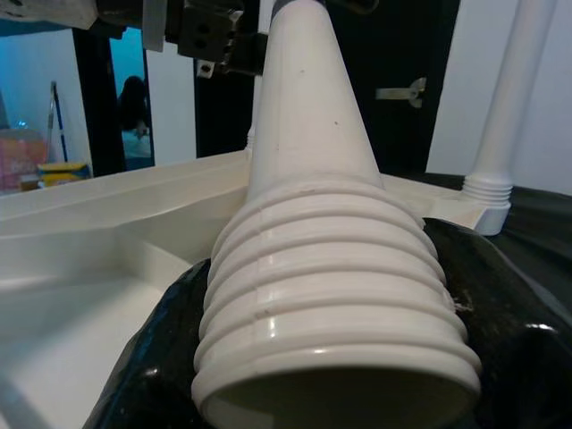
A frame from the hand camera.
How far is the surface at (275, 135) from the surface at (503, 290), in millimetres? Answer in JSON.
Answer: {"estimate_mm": 54}
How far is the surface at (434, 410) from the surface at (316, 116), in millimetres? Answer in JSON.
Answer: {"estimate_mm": 62}
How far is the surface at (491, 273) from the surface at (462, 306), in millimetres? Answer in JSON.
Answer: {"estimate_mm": 9}
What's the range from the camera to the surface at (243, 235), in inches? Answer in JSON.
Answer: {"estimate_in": 2.5}
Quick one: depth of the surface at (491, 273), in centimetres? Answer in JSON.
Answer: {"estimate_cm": 6.4}
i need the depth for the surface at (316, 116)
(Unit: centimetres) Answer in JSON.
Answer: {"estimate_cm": 8.1}
